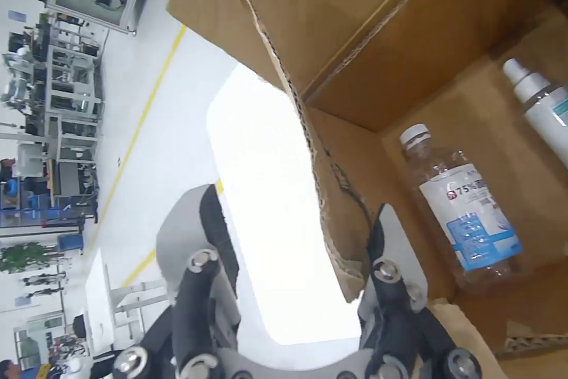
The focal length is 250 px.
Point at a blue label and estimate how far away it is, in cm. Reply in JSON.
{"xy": [479, 250], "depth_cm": 21.9}
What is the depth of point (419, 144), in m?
0.270
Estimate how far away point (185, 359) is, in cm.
6.2
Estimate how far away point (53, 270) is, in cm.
538.7
